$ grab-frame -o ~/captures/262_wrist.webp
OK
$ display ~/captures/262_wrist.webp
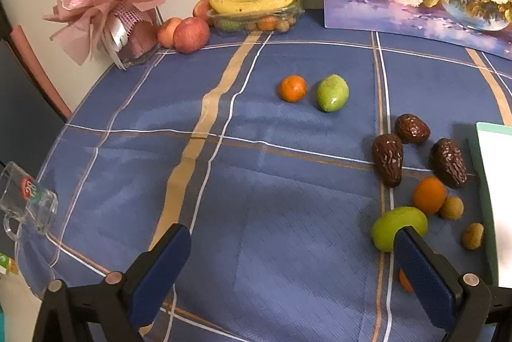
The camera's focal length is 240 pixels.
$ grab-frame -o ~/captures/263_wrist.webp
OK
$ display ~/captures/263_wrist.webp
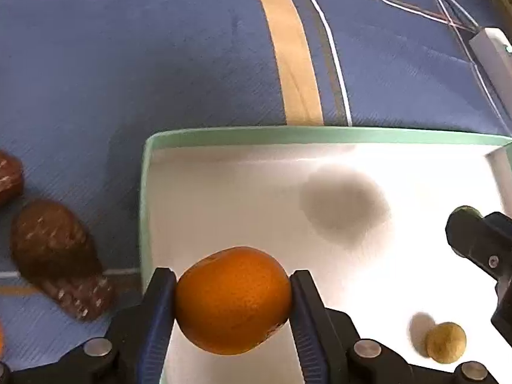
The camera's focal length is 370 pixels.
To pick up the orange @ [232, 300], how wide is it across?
3.7 cm.
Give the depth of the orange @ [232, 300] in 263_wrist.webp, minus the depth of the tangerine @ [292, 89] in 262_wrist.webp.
-19.4 cm.
